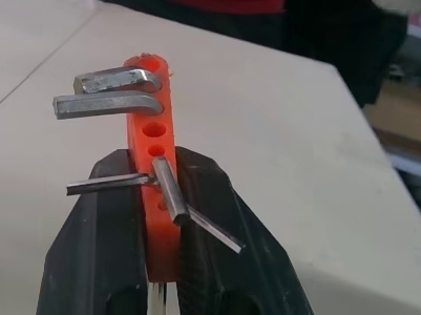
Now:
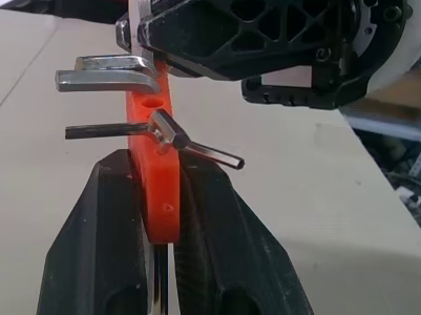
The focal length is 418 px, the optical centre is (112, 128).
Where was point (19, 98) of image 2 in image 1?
[51, 67]
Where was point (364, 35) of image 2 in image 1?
moved
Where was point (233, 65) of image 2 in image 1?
moved
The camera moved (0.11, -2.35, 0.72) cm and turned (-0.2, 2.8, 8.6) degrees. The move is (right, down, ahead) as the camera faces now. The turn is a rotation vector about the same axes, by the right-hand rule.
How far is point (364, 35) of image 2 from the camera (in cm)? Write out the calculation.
Match in image 1: it moved, so can't triangulate
Depth ~ 12.9 cm
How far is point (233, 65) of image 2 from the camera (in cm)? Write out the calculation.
Match in image 1: it moved, so can't triangulate
Depth ~ 11.9 cm
